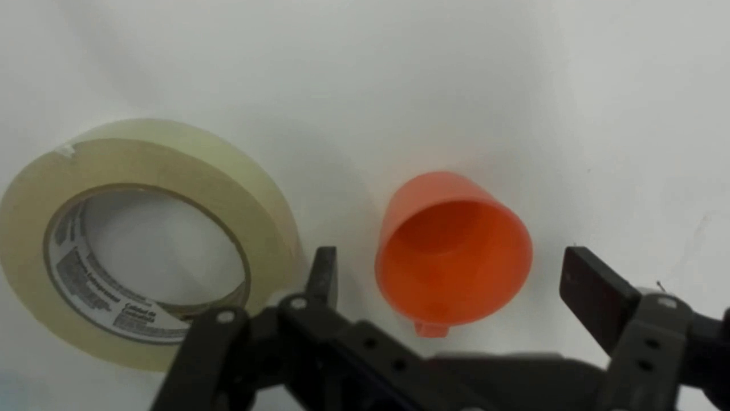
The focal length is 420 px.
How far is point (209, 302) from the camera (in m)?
0.211
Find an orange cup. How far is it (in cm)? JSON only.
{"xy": [454, 250], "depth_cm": 20.1}
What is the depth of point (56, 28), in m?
0.155
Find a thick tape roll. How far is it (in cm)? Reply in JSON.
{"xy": [145, 154], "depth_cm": 15.1}
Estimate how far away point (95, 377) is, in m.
0.231
